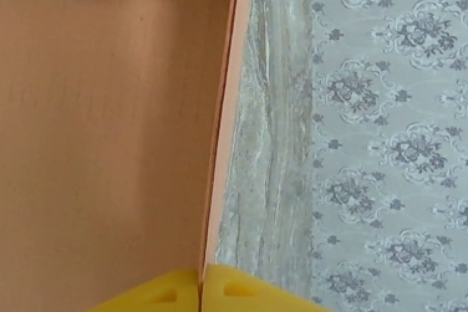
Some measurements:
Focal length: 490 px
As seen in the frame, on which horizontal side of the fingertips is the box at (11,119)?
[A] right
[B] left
B

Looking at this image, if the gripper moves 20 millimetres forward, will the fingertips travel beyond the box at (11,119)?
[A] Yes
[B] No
B

